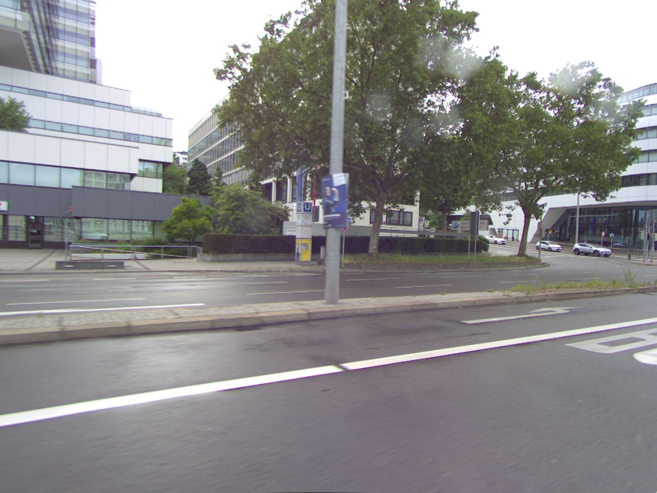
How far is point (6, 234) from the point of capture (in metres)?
34.1

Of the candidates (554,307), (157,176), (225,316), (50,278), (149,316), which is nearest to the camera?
(149,316)

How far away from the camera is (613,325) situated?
8.10 meters

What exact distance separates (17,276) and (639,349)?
18373 mm

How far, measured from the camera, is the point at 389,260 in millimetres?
25489

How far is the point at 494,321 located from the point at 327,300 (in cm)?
352

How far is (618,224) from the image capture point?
7771 cm

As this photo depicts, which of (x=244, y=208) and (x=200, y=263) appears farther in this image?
(x=244, y=208)

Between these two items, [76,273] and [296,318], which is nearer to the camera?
[296,318]

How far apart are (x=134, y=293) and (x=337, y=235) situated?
619 centimetres

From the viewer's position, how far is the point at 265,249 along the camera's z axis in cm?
2858

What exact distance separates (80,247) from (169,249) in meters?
6.33

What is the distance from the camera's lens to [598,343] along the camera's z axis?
6.55 metres

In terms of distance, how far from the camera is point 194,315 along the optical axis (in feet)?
22.9

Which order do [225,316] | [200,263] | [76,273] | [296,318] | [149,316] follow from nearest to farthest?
[149,316]
[225,316]
[296,318]
[76,273]
[200,263]

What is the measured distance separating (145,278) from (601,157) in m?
39.3

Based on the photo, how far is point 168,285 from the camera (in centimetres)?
1327

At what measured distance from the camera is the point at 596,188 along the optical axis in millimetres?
34765

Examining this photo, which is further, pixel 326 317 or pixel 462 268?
pixel 462 268

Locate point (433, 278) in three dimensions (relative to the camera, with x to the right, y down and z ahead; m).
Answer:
(4.93, 1.45, 19.13)

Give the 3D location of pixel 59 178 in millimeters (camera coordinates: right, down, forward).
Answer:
(-23558, -5760, 34803)

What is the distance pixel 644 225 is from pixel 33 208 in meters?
67.8

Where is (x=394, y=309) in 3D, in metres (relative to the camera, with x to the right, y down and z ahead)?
(1.50, 1.39, 9.30)
